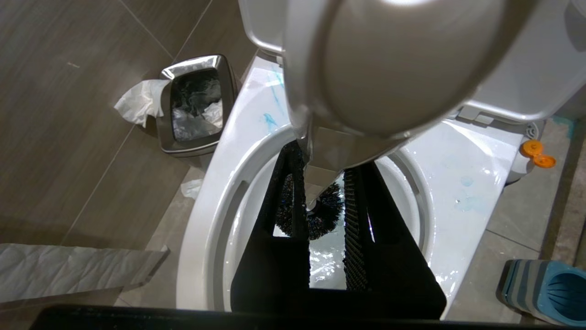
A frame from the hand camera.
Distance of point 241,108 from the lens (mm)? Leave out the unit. 470
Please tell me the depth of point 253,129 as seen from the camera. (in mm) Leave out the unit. 457
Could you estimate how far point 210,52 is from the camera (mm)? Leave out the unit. 819
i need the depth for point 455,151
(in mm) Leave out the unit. 394
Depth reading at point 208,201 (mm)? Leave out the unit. 437
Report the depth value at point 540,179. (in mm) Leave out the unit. 741
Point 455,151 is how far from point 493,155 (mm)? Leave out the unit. 46
